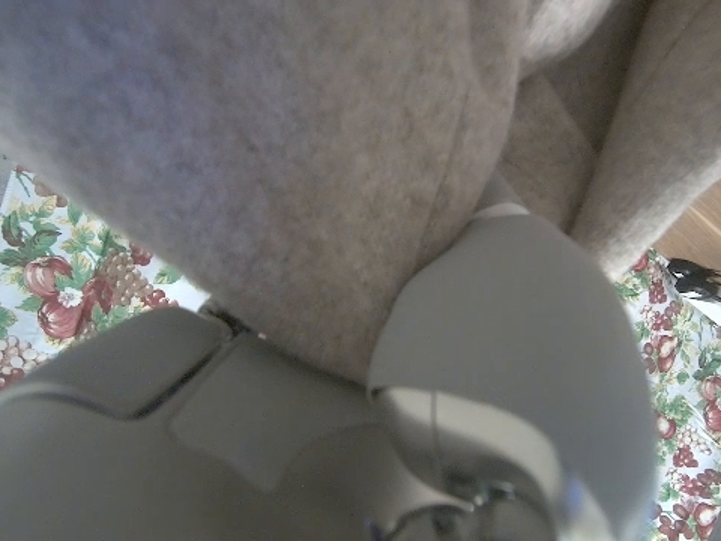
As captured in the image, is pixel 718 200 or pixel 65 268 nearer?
pixel 718 200

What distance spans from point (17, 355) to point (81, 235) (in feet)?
0.689

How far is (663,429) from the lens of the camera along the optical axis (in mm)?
742

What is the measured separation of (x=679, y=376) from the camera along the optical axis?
738 mm

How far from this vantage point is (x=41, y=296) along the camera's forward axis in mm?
605

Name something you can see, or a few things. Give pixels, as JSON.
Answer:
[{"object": "coat", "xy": [335, 151]}]

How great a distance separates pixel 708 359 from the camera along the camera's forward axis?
29.28 inches

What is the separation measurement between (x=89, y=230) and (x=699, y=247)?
3.716 feet

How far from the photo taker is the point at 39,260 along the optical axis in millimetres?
596

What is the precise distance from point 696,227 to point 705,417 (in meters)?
0.523

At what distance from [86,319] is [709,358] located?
53.30 inches

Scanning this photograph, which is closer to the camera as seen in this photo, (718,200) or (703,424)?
(718,200)

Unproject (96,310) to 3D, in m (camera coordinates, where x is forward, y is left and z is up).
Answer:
(0.616, 0.441, -0.064)

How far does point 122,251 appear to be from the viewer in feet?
2.004

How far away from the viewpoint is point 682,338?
733mm

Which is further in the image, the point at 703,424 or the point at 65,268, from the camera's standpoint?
the point at 703,424

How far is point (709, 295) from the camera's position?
64.9 centimetres

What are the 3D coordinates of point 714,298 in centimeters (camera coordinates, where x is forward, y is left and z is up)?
(65.0, -77.9, -5.6)
